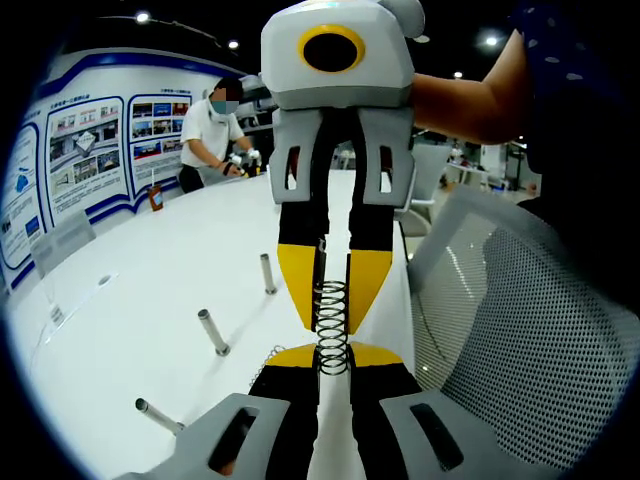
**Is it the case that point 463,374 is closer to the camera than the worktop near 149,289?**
yes

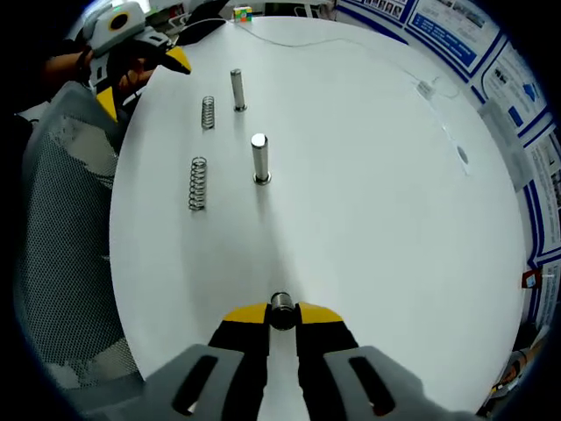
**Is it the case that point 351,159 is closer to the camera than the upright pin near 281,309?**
no

